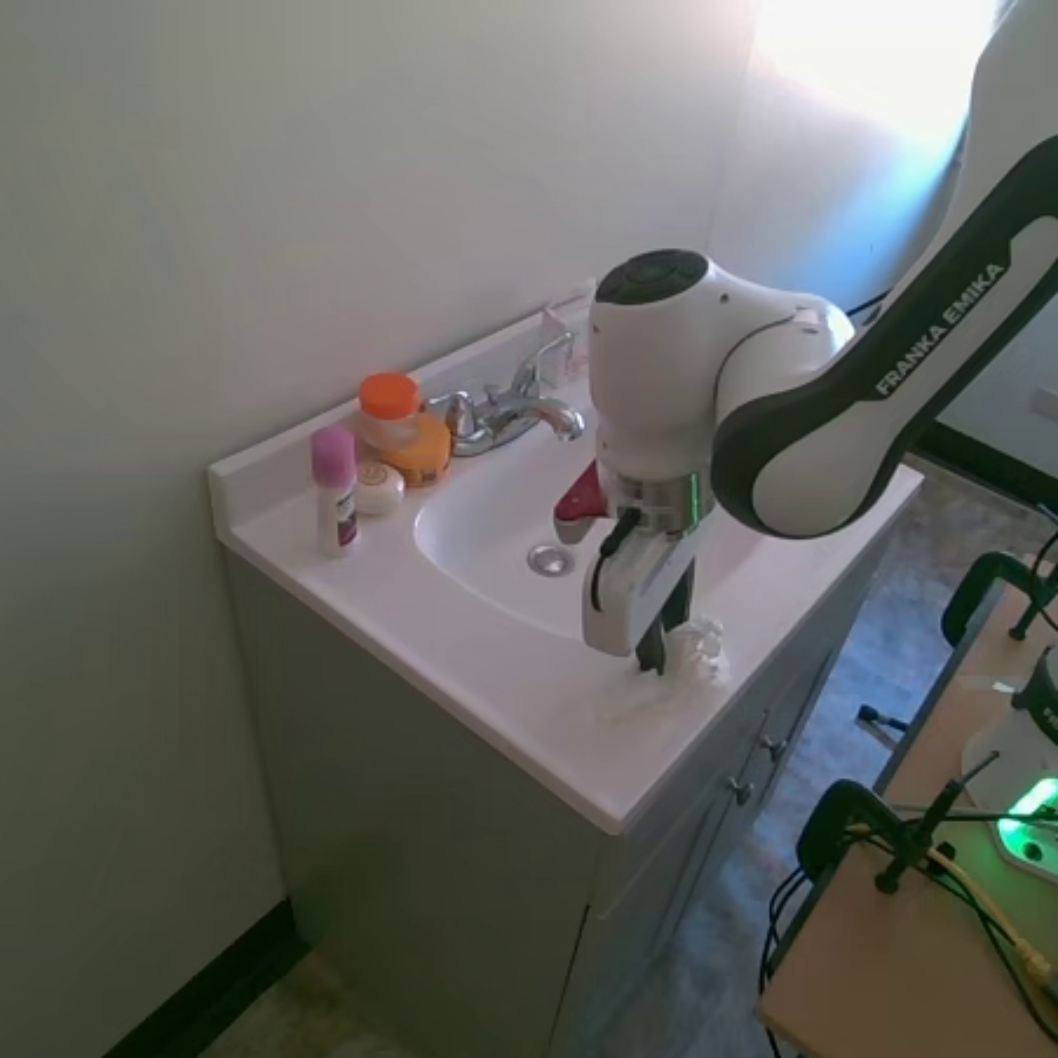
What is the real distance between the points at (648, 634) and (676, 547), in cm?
7.8
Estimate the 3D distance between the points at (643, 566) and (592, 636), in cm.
6.6
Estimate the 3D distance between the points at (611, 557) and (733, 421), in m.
0.134
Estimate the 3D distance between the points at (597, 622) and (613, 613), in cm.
1.9
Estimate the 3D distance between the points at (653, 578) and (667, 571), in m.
0.027
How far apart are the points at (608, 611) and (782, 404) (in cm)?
20.4
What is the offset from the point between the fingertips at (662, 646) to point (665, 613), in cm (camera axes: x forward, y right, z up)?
0.7, 0.3, 2.8
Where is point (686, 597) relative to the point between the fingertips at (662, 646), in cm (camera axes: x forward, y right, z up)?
-1.6, 1.9, 4.4
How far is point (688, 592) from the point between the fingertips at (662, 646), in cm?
5.4
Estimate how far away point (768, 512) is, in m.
0.522
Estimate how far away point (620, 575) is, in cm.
62.7
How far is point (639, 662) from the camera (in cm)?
77.6
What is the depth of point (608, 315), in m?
0.557
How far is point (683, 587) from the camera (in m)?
0.770
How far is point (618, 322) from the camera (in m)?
0.552
